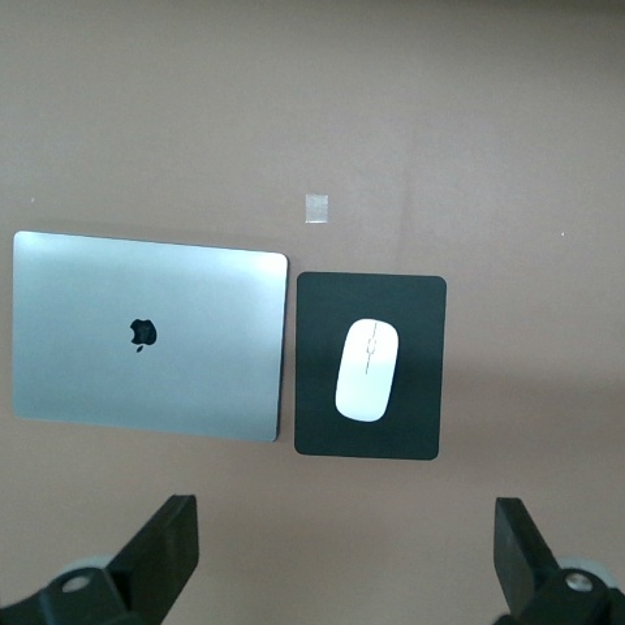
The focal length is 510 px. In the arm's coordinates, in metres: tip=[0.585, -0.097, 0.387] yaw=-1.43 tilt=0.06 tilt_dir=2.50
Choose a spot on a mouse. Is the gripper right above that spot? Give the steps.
Mouse: pixel (370, 348)
Going straight down, the gripper lands at: (386, 327)
Error right in the image ~ -0.017 m
Error up in the image ~ -0.021 m
Image right, in the arm's axes = (cos(yaw), sin(yaw)) = (cos(-1.43), sin(-1.43)) = (0.140, -0.990)
Image up, in the arm's axes = (-sin(yaw), cos(yaw)) = (0.990, 0.140)
Move = error right * image right + error up * image up = -0.017 * (0.140, -0.990) + (-0.021) * (0.990, 0.140) = (-0.023, 0.014) m
Target = tip + move = (0.585, -0.097) + (-0.023, 0.014) = (0.562, -0.083) m
Length of the move = sqrt((-0.023)**2 + 0.014**2) = 0.027 m
Lined up (within 0.02 m)? 0.027 >= 0.02, so no
